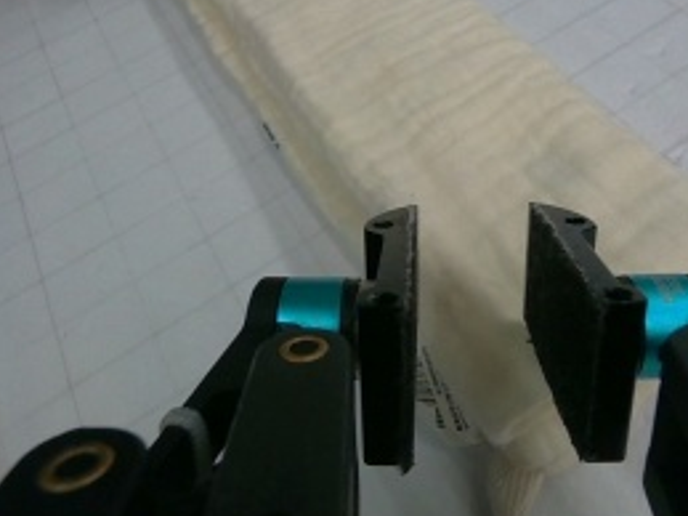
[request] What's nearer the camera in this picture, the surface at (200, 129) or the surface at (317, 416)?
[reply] the surface at (317, 416)
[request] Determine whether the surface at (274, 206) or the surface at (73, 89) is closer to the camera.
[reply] the surface at (274, 206)
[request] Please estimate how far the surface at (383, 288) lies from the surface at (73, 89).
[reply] 20.2 cm
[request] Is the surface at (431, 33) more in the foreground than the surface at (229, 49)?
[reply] yep
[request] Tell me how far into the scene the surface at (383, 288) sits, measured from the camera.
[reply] 7.4 cm
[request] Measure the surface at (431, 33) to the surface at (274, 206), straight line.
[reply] 7.7 cm
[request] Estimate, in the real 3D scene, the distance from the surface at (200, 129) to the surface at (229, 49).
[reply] 3.7 cm
